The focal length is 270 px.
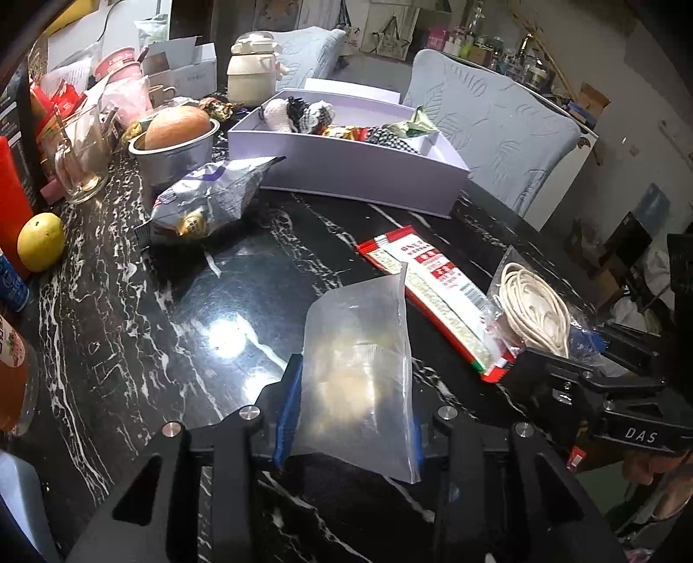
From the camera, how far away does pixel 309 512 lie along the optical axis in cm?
9.4

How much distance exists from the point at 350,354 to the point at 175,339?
10.8cm

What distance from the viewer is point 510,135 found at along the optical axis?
439 mm

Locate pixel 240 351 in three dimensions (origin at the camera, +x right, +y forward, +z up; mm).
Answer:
(-59, 139, -33)

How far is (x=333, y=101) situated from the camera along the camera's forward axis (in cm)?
33.4

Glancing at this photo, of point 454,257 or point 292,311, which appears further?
point 454,257

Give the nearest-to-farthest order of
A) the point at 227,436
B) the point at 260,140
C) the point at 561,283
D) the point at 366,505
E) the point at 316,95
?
1. the point at 227,436
2. the point at 366,505
3. the point at 260,140
4. the point at 561,283
5. the point at 316,95

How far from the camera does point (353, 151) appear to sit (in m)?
0.202

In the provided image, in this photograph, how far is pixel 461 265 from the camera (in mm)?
214

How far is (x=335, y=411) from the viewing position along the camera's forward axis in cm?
8.7

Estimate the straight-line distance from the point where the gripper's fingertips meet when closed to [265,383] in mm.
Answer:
44

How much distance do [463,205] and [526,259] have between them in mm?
99

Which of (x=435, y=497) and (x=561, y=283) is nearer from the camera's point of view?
(x=435, y=497)

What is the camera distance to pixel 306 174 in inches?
8.66

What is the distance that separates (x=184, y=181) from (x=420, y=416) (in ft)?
0.640

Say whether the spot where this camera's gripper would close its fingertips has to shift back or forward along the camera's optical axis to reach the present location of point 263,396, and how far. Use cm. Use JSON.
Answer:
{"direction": "back", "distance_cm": 4.2}

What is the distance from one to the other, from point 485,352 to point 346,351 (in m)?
0.105

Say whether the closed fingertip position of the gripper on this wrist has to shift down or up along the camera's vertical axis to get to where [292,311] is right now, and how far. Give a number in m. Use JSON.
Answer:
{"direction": "up", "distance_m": 0.024}

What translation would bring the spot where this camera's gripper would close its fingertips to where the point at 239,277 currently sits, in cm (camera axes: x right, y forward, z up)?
(-7.1, 3.8, 4.5)

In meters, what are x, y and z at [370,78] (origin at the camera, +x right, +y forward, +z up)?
(0.215, 1.763, 1.886)

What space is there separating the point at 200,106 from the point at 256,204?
290 mm

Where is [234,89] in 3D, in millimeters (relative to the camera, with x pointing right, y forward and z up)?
(-209, 361, 385)

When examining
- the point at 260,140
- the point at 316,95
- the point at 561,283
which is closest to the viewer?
the point at 260,140

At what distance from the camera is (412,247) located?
0.204 m

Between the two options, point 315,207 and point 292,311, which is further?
point 315,207

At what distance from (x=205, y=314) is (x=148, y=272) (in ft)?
0.216

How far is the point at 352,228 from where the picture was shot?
217 mm
